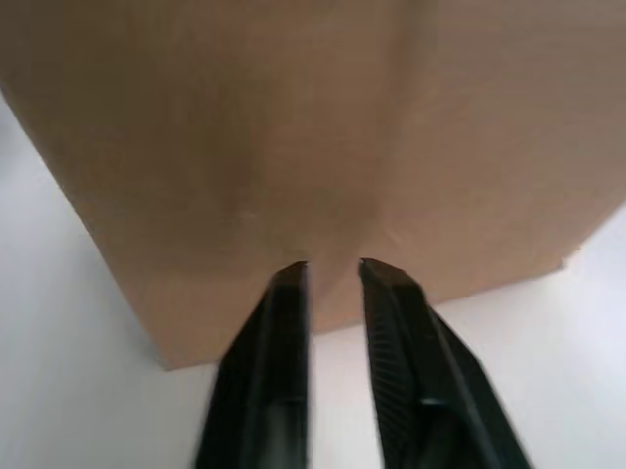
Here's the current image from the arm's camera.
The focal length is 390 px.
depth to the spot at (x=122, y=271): 8.9 centimeters
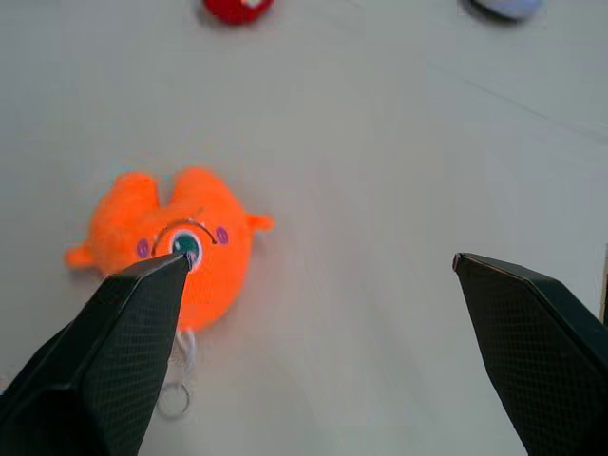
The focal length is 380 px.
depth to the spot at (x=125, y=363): 6.6 centimeters
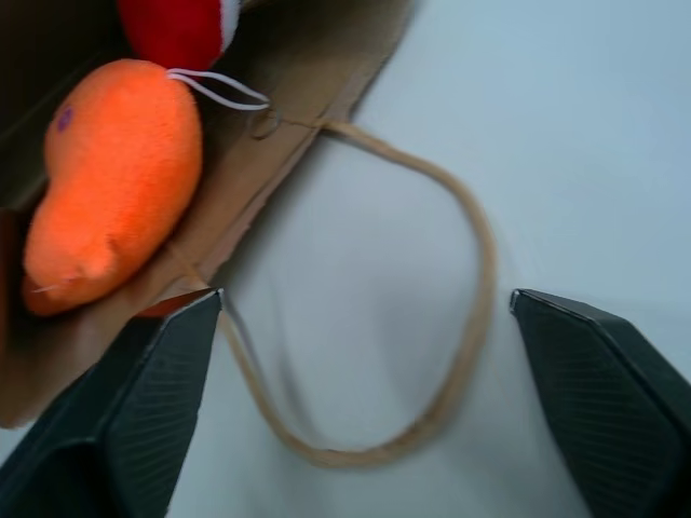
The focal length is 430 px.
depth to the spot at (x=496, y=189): 11.4 centimeters
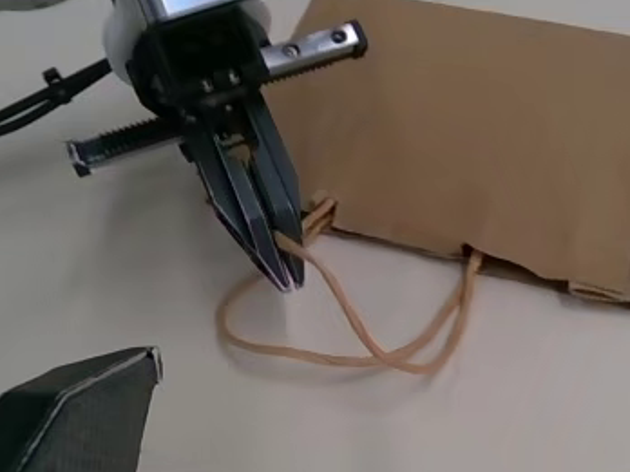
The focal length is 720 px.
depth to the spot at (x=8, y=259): 32.3 centimeters
